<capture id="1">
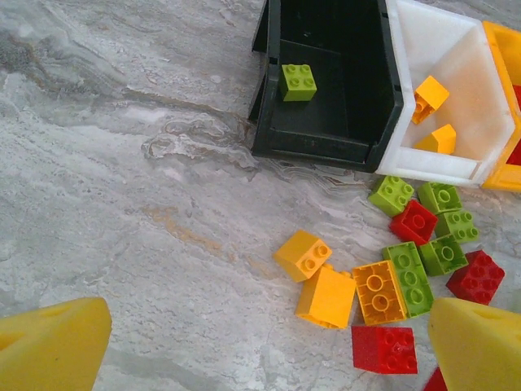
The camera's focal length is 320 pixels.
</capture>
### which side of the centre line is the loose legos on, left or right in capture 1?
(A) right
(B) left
(A) right

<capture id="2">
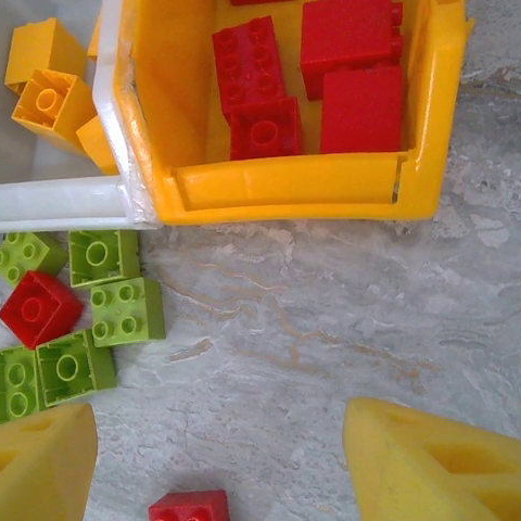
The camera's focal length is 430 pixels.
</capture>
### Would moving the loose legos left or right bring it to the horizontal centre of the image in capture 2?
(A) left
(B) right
(B) right

